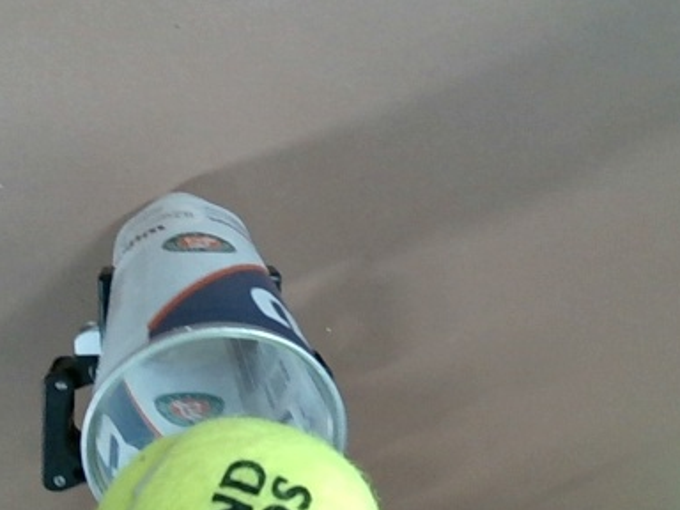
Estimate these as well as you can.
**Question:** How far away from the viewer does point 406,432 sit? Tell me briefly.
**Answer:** In camera coordinates, point 406,432 has a depth of 44.7 centimeters.

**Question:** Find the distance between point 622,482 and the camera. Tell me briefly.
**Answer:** Point 622,482 is at a depth of 49.7 centimeters.

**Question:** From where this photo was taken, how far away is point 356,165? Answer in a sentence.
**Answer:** Seen from the camera, point 356,165 lies at a depth of 38.0 centimeters.

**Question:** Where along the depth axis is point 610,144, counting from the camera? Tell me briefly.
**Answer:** Along the camera's viewing axis, point 610,144 is 40.5 centimeters out.

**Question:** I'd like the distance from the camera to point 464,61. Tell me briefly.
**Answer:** From the lens, point 464,61 is about 37.4 centimeters away.

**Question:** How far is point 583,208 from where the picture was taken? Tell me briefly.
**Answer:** The distance between the lens and point 583,208 is 41.6 centimeters.

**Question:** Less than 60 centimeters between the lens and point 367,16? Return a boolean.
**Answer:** True

